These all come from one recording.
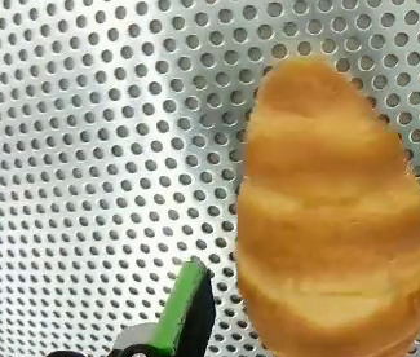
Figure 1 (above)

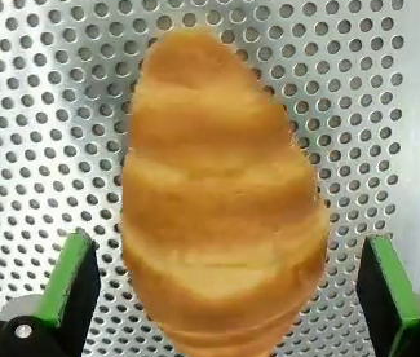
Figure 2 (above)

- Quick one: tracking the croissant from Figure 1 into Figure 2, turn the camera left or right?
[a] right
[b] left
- [b]
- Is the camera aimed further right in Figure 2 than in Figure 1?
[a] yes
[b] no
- [a]
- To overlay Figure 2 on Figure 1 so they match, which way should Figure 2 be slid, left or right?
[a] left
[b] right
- [b]
